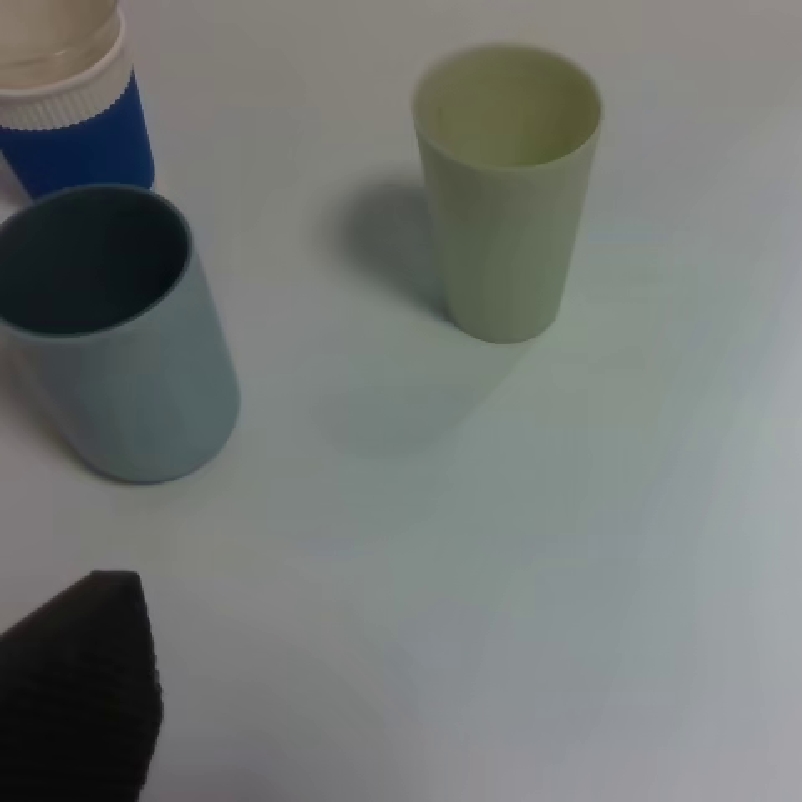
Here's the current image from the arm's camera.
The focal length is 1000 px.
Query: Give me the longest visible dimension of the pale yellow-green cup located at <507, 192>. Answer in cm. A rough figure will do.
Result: 12 cm
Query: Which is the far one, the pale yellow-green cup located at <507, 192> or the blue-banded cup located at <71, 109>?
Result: the blue-banded cup
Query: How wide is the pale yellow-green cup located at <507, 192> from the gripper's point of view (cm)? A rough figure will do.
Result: 6 cm
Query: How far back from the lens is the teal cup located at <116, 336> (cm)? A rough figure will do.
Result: 32 cm
